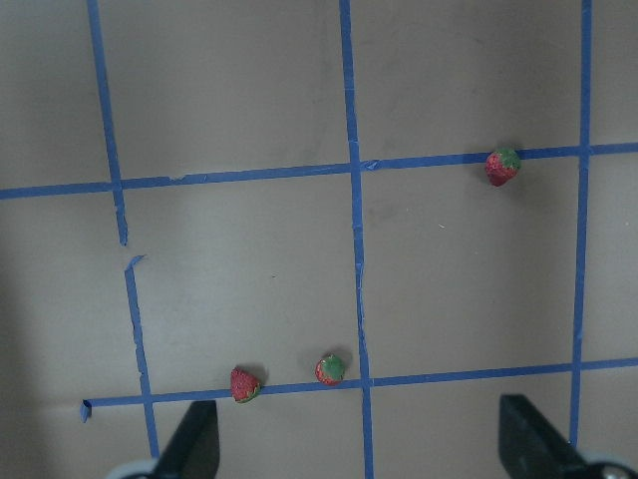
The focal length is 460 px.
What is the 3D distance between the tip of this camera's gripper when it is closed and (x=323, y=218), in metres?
0.333

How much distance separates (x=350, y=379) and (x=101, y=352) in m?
0.276

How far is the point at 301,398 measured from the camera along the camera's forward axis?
524 mm

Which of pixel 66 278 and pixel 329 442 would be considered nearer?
pixel 66 278

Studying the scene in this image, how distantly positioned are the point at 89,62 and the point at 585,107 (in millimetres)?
494

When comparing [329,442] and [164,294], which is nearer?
[164,294]

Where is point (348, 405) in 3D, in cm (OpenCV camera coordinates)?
(3.2, 18.7, 52.7)

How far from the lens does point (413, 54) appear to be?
45.3 centimetres

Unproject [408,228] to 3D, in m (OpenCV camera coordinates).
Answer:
(0.092, -0.014, 0.487)

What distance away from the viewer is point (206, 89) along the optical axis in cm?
45.5

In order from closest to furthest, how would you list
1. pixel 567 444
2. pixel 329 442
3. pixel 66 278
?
pixel 567 444 < pixel 66 278 < pixel 329 442

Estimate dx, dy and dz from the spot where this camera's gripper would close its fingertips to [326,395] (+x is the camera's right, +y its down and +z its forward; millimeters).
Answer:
(-5, 117, 363)

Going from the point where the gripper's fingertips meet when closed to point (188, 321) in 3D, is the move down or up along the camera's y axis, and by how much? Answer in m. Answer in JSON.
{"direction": "down", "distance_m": 0.030}

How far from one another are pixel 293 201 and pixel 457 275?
0.632 ft

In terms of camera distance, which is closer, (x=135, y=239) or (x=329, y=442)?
(x=135, y=239)

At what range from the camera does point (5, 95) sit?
17.80 inches

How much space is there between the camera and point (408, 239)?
0.490 metres

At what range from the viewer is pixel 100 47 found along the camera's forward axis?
1.462 ft

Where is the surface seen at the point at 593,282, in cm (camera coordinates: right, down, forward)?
(29.8, 4.6, 50.4)

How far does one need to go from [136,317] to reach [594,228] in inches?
19.69

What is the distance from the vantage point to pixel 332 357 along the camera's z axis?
1.643 feet

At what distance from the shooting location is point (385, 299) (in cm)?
50.3

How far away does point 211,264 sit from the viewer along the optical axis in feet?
1.610

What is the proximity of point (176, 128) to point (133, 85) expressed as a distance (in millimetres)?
58

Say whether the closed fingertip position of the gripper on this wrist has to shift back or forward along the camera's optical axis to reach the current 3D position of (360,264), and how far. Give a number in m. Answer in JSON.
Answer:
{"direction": "forward", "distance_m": 0.334}

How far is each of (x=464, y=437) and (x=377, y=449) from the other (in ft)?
0.334

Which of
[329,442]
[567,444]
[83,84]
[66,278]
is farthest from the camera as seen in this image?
[329,442]
